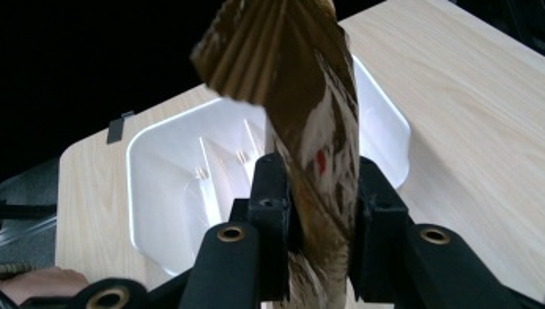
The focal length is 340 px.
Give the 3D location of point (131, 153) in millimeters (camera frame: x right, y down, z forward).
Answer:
(-133, -1, 325)

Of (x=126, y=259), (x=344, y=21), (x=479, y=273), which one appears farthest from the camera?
(x=344, y=21)

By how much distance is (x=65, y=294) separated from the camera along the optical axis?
0.264 meters

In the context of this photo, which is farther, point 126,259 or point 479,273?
point 126,259

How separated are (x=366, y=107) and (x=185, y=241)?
22.5cm

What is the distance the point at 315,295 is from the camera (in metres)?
0.084

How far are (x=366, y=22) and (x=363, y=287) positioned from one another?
1.630 ft

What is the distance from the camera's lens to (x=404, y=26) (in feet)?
1.580

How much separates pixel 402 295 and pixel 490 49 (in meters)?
0.446

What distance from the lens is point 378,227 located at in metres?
0.075

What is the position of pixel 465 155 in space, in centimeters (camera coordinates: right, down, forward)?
(19.3, 0.1, 33.7)

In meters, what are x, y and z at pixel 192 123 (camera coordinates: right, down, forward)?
(-0.080, -0.031, 0.346)

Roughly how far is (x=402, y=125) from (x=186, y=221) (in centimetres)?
23.5

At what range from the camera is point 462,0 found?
4.236 ft

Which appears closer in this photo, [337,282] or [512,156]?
[337,282]

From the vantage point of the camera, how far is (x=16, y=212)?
126.6 centimetres

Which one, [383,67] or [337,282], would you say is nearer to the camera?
[337,282]

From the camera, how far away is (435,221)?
0.305 metres

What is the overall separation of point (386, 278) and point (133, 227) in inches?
9.34

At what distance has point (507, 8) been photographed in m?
1.117

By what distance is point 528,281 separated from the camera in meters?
0.260

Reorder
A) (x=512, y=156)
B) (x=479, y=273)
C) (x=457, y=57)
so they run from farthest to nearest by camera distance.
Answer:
1. (x=457, y=57)
2. (x=512, y=156)
3. (x=479, y=273)

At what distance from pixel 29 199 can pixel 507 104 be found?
65.00 inches
